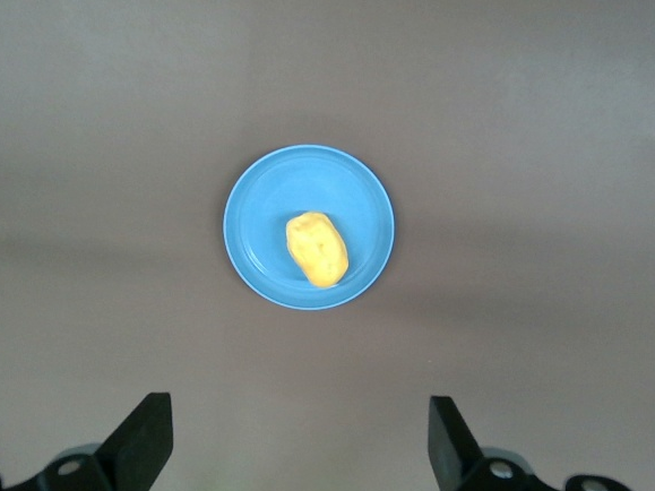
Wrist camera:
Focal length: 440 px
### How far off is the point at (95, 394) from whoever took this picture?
Approximately 595 mm

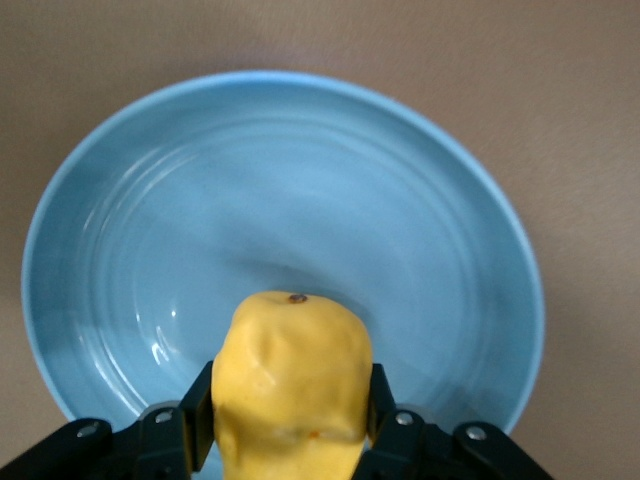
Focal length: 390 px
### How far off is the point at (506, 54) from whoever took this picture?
Approximately 133 mm

